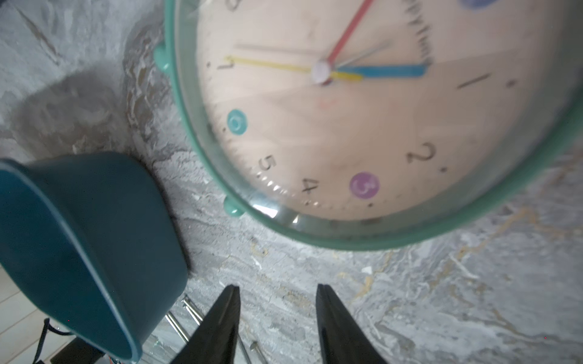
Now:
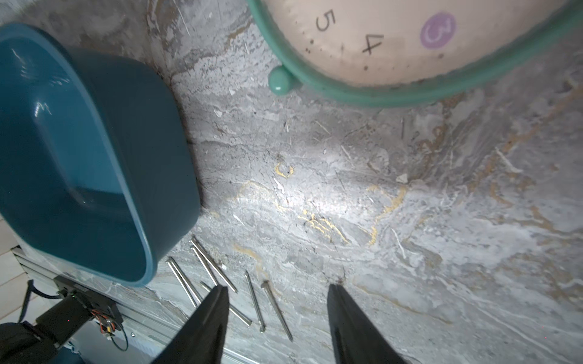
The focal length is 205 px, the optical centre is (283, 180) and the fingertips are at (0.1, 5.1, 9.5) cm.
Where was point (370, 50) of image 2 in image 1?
[308, 191]
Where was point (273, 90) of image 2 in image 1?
[230, 211]
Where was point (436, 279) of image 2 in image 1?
[412, 361]
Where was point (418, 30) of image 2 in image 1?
[347, 182]
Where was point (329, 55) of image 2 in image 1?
[274, 189]
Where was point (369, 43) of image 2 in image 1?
[306, 185]
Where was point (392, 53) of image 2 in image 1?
[327, 195]
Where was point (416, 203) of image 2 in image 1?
[383, 292]
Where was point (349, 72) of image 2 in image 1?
[293, 204]
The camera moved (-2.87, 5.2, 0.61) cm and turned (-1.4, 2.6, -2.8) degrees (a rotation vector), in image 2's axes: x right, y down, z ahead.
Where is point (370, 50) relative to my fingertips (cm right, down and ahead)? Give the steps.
Same point in image 1: (308, 191)
Lens distortion: small
Corrected for the turn = (308, 191) rotated by (1.4, -2.6, 2.8) degrees = (298, 187)
Shift in y = 187 - 50 = 137 px
Pixels from centre = 187 - 180 = 7 px
Depth = (focal length * move down - pixels from centre * move ahead) / shift = (205 * 5.2 - 7 * 0.61) / 137 = (1066 - 4.27) / 137 = 1061.73 / 137 = 7.7 cm
Right of the camera: about 3.3 cm
Down from the camera: about -4.6 cm
From the fingertips = (right, down, depth) - fingertips = (3.3, -4.6, 7.7) - (0.1, 5.1, 9.5) = (3.2, -9.7, -1.8) cm
Would the fingertips close on that exact spot? no
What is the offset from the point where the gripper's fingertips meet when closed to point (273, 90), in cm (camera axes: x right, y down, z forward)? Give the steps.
Same point in image 1: (230, 211)
Lens distortion: small
Corrected for the turn = (230, 211) rotated by (1.4, -2.6, 2.8) degrees = (219, 203)
Shift in y = 203 - 90 = 113 px
Pixels from centre = 203 - 180 = 23 px
Depth = (focal length * move down - pixels from centre * move ahead) / shift = (205 * 5.2 - 23 * 0.61) / 113 = (1066 - 14.03) / 113 = 1051.97 / 113 = 9.3 cm
Right of the camera: about -0.5 cm
Down from the camera: about -3.9 cm
From the fingertips = (right, down, depth) - fingertips = (-0.5, -3.9, 9.3) - (0.1, 5.1, 9.5) = (-0.6, -9.0, -0.2) cm
Would the fingertips close on that exact spot? no
